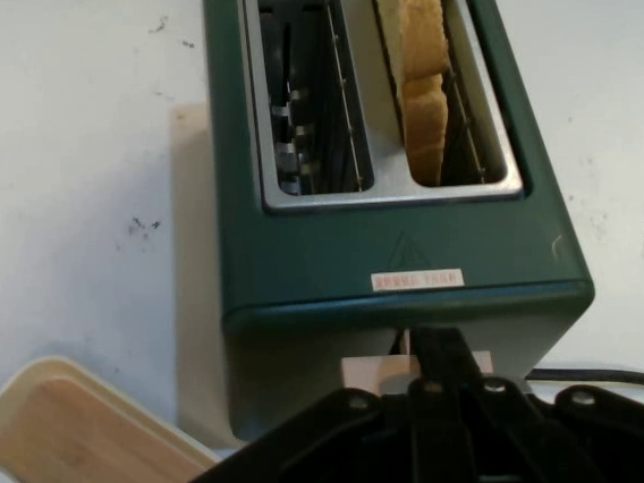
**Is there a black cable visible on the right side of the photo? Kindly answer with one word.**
Yes

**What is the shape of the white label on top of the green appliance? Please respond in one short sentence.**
The label is a narrow rectangle.

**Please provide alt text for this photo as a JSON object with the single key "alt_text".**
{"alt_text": "A green two-slot toaster with bread in one slot stands on a white surface, with part of a tray at the lower left and a black gripper at the bottom."}

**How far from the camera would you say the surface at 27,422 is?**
356 mm.

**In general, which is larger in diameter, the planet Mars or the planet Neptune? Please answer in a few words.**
Neptune is larger.

